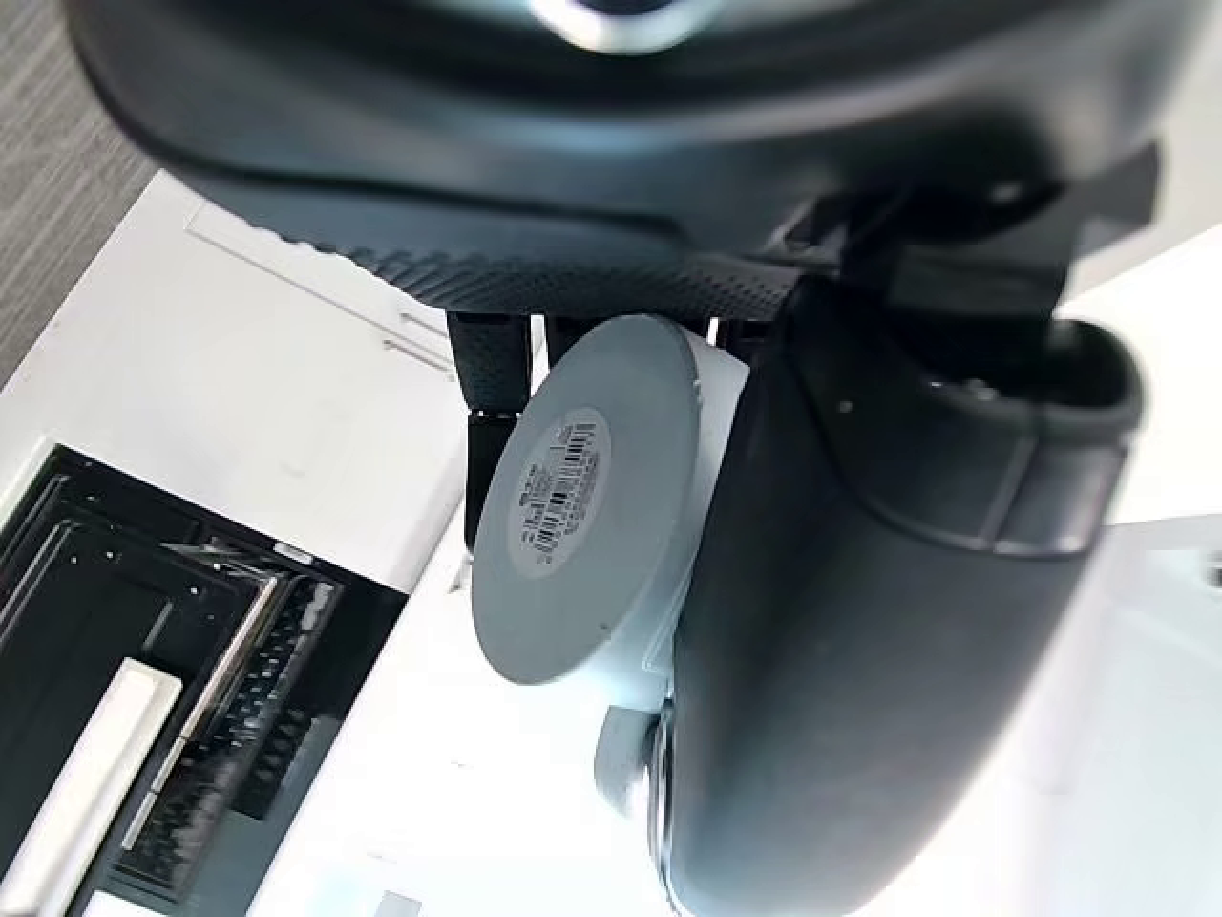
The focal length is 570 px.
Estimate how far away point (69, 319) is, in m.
0.969
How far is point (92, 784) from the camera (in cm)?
61.6
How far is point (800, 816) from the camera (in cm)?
6.1
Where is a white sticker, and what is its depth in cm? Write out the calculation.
Position in the image: (562, 482)
Edges: (526, 575), (592, 410)
Size in pixels = sqrt((592 - 526)**2 + (575 - 410)**2) = 178 px
True size ~ 2.9 cm
Depth = focal length * true size / size in pixels = 570 * 2.9 / 178 = 9.3 cm
